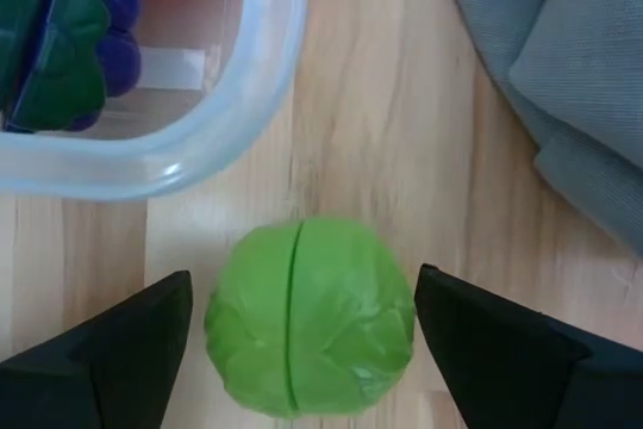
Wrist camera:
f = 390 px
What is the separation between the fingertips and the grey cloth seen at (560,47)?
A) 0.085 metres
B) 0.181 metres

A

What is the separation between the fingertips and the green ball seen at (311,314)?
A) 0.017 metres
B) 0.030 metres

B

What is the separation between the fingertips and the tupperware seen at (141,156)?
A) 0.070 metres
B) 0.127 metres

A

